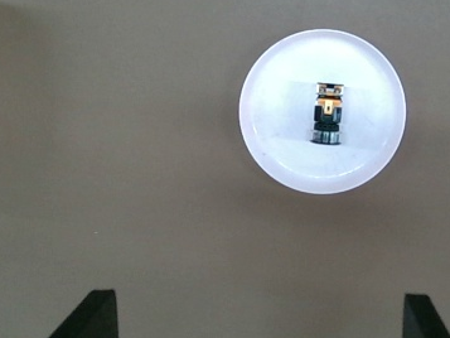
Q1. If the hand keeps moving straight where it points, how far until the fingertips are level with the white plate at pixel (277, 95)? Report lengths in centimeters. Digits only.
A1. 39.6

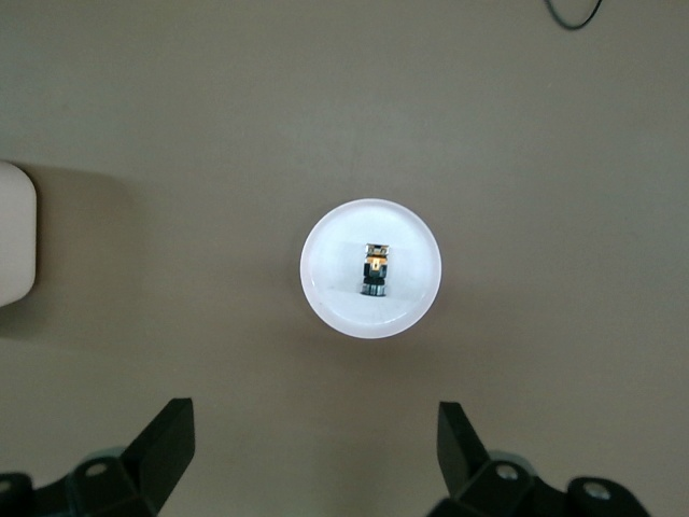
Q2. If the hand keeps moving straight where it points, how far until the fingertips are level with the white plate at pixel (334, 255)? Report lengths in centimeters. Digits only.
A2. 40.0

